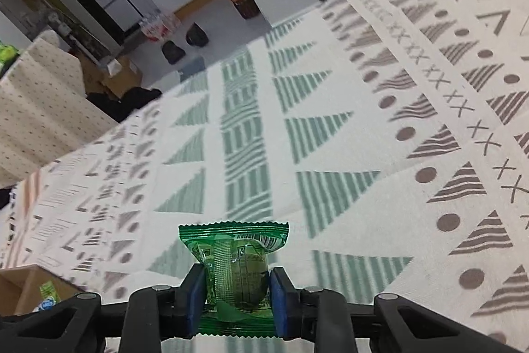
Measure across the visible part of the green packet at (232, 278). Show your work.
Real size ≈ 4.8 cm
Endpoints: (232, 334), (233, 221)
Apparent size = √((233 - 232)² + (334 - 221)²) = 113 px
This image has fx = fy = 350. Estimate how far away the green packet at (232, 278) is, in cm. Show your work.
Distance from the camera = focal length × real size / apparent size = 350 × 4.8 / 113 = 14.9 cm
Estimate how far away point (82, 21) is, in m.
2.900
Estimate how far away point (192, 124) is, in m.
0.496
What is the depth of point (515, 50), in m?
0.236
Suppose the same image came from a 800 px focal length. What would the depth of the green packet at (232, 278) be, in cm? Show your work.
Distance from the camera = focal length × real size / apparent size = 800 × 4.8 / 113 = 34.0 cm
